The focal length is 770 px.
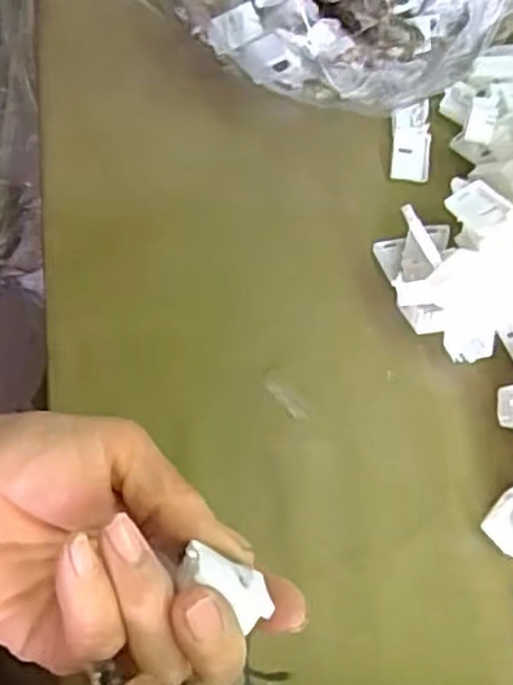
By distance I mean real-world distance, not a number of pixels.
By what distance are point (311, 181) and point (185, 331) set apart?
11.5 cm

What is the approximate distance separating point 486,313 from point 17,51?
0.32 meters

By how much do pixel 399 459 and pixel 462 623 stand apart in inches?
2.60

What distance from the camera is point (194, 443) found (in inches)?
13.68

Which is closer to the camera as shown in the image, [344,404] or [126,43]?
[344,404]

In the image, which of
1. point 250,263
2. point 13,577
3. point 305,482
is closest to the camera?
point 13,577

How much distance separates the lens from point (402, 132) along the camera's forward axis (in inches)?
16.85

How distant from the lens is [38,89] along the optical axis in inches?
17.51

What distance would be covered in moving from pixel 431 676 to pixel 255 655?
6.7 centimetres

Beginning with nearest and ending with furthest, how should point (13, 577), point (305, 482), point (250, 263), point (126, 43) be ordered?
point (13, 577) → point (305, 482) → point (250, 263) → point (126, 43)

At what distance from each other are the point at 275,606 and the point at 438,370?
16.8 cm

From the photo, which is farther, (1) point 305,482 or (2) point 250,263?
(2) point 250,263

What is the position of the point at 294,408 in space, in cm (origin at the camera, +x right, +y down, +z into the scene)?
(1.6, 2.8, 36.0)

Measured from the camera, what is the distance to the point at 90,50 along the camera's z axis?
0.45m

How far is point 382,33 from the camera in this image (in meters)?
0.41

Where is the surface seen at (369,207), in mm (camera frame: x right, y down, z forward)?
(57, -72, 413)

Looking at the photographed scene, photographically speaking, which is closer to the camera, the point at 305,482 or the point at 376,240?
the point at 305,482

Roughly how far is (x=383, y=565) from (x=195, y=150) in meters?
0.23

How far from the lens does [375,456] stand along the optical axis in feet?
1.17

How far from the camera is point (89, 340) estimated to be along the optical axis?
1.182 feet

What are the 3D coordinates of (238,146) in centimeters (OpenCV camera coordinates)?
(-1.0, -11.1, 42.6)

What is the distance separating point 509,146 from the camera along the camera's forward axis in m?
0.40

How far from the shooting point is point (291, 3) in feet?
1.36
